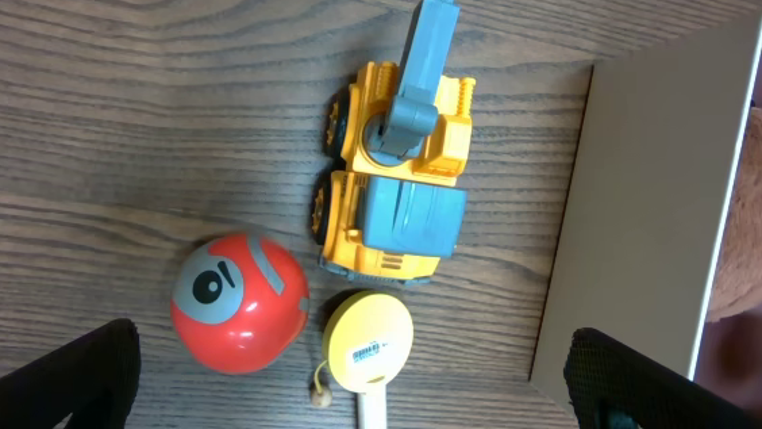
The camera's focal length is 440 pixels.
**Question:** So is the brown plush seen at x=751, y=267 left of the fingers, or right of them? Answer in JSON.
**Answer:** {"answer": "right"}

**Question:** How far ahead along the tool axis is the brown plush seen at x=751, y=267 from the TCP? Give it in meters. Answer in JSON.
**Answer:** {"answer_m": 0.08}

